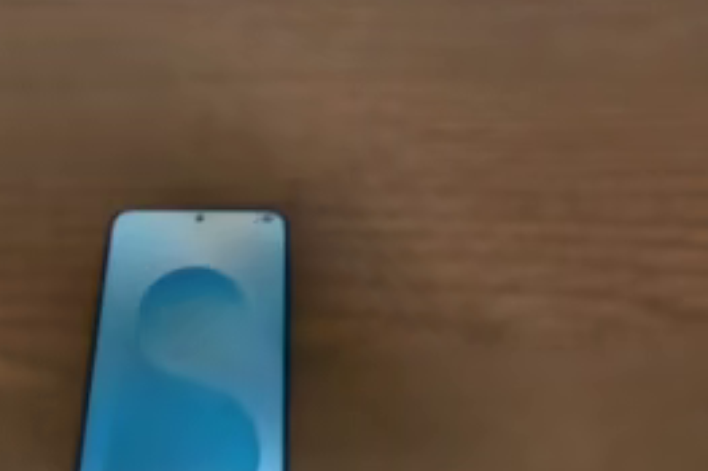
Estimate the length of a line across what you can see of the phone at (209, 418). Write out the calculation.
Real size ≈ 7.2 cm
Opposite edges: (84, 417), (283, 419)
Size in the image = √((283 − 84)² + (419 − 417)²) = 199 px
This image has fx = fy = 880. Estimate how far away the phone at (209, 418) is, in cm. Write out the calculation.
Distance from the camera = focal length × real size / size in the image = 880 × 7.2 / 199 = 31.8 cm
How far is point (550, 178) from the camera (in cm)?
40.5
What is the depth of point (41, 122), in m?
0.396
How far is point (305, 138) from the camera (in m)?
0.404
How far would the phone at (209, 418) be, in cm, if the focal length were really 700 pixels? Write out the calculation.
Distance from the camera = focal length × real size / size in the image = 700 × 7.2 / 199 = 25.3 cm
